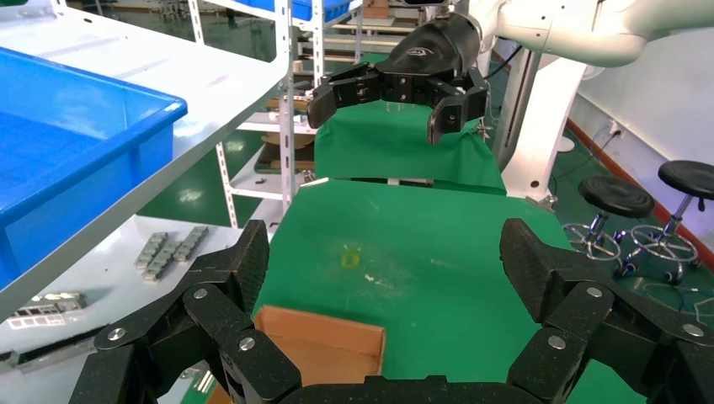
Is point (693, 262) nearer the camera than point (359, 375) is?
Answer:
no
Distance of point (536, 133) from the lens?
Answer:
1.88 meters
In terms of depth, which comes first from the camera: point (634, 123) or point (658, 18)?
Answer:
point (658, 18)
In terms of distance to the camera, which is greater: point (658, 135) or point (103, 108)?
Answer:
point (658, 135)
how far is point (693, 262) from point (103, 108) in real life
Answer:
2.82 meters
